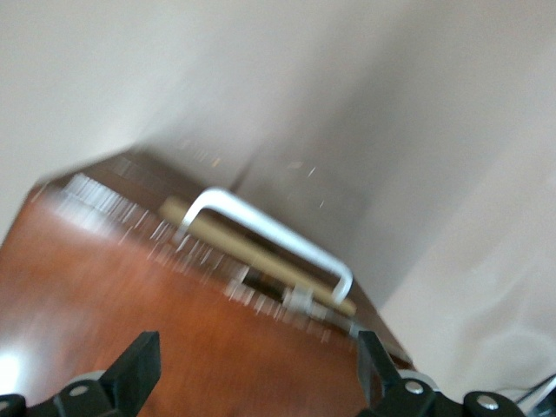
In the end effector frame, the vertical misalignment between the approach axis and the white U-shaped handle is 6.3 cm up.
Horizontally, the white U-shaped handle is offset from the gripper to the left.
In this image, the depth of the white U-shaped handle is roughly 27.3 cm.
